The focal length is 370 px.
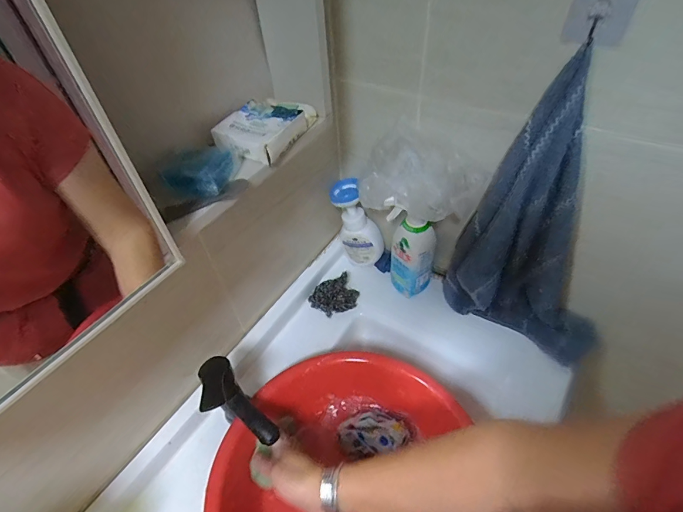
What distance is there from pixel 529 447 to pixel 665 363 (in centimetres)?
35.9

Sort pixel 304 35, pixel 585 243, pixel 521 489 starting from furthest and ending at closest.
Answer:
pixel 585 243, pixel 304 35, pixel 521 489

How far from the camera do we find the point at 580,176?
0.46 meters

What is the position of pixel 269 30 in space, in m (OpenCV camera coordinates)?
(-0.082, -0.254, 0.423)

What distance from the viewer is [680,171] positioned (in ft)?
1.34

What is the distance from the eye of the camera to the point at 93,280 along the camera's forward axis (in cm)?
67.5

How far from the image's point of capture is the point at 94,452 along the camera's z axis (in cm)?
49.5

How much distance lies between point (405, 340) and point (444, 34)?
477 millimetres

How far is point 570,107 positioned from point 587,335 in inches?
15.12

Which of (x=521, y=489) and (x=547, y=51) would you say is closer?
(x=521, y=489)

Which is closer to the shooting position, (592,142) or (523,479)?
(523,479)

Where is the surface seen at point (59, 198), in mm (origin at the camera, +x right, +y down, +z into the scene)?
(-440, -90, 584)

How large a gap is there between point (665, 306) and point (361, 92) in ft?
1.74

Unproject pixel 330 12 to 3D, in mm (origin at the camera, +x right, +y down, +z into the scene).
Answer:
(-16, -340, 523)

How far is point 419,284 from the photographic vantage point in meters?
0.69

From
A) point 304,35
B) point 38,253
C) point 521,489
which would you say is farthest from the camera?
point 38,253

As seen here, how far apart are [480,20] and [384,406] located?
55.5 centimetres

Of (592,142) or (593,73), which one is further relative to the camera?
(592,142)

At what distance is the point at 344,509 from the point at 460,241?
395 mm

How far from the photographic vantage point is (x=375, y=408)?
0.62 metres

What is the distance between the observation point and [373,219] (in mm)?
723

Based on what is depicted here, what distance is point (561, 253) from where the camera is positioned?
0.55m

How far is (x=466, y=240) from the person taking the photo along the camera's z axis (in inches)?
22.77
